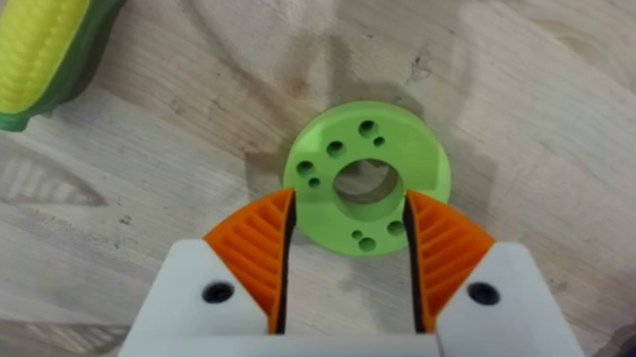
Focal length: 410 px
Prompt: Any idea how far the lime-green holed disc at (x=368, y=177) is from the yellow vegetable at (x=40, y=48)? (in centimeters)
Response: Measured point to point, the lime-green holed disc at (x=368, y=177) and the yellow vegetable at (x=40, y=48) are 16.6 centimeters apart.

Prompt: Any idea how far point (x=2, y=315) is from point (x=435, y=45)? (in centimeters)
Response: Measured point to point, point (x=2, y=315) and point (x=435, y=45) are 33.2 centimeters apart.

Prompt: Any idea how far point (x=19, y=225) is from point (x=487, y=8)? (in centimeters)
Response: Measured point to point, point (x=19, y=225) and point (x=487, y=8) are 29.2 centimeters apart.

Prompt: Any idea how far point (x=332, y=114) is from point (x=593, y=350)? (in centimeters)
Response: Measured point to point, point (x=332, y=114) and point (x=593, y=350) are 27.1 centimeters apart.

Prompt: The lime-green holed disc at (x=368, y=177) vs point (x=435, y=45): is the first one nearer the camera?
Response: No.

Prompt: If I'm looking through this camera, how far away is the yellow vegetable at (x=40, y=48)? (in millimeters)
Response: Looking through the camera, the yellow vegetable at (x=40, y=48) is about 181 millimeters away.

